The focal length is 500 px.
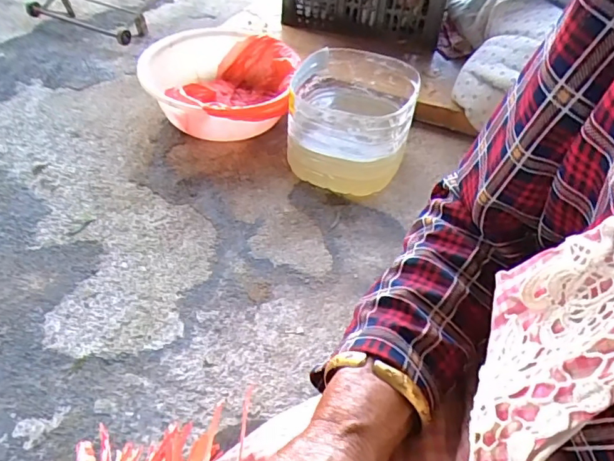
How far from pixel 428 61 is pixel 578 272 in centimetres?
131.1

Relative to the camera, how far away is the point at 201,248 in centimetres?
92.2

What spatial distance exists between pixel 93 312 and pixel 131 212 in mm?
237

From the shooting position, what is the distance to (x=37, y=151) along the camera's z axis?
106.5 centimetres

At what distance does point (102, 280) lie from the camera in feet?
2.805

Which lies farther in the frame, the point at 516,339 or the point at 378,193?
the point at 378,193

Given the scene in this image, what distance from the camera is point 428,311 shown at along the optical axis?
0.959ft

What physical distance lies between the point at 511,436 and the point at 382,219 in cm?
82.1

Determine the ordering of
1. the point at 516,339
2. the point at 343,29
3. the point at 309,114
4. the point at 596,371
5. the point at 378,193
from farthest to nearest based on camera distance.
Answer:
1. the point at 343,29
2. the point at 378,193
3. the point at 309,114
4. the point at 516,339
5. the point at 596,371

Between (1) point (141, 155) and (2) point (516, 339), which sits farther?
(1) point (141, 155)

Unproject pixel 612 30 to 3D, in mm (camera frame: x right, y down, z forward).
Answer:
(131, -86, 212)

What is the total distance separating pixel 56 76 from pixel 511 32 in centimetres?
112.2

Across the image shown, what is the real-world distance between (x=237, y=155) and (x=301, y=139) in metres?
0.185

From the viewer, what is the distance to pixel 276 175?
1083mm

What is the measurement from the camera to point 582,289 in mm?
194

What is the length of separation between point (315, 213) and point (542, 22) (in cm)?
66.0

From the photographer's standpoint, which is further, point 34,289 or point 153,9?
point 153,9

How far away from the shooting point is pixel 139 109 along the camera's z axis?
1.199 m

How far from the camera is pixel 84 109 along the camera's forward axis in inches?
46.47

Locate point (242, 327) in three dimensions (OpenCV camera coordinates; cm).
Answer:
(-10.6, 16.0, 81.7)

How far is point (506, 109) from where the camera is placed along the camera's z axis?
29.3cm

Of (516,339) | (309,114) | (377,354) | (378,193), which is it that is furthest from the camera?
(378,193)

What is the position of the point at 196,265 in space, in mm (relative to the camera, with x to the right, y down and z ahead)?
(-200, 64, 894)
